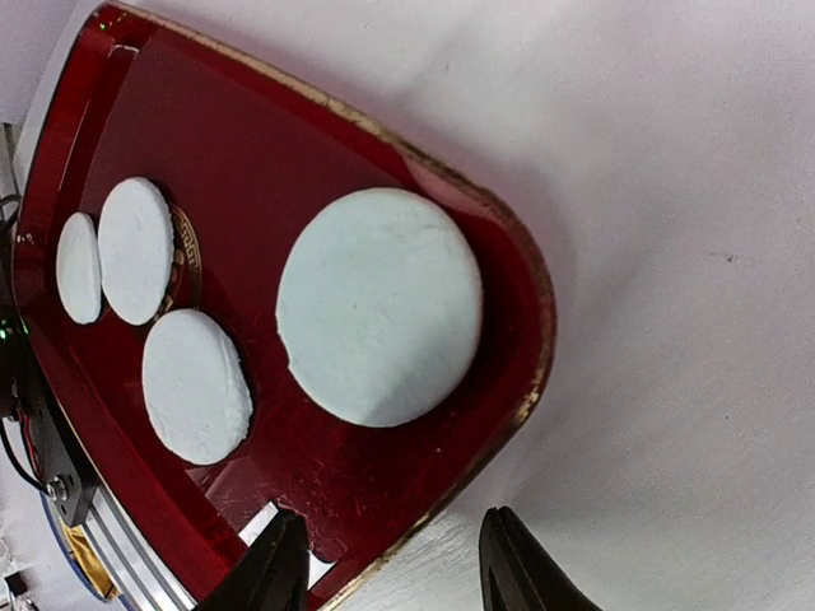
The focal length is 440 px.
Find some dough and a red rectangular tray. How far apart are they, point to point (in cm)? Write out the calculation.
Dough: pixel (380, 293), depth ≈ 10.1 cm
Red rectangular tray: pixel (247, 147), depth ≈ 12.2 cm
Difference in the image plane ≈ 6.1 cm
Depth difference = 12.2 - 10.1 = 2.1 cm
Straight-line distance = √(difference in the image plane² + depth difference²) = √(6.1² + 2.1²) = 6.5 cm
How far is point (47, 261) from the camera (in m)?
0.193
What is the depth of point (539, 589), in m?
0.063
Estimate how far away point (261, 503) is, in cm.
12.9
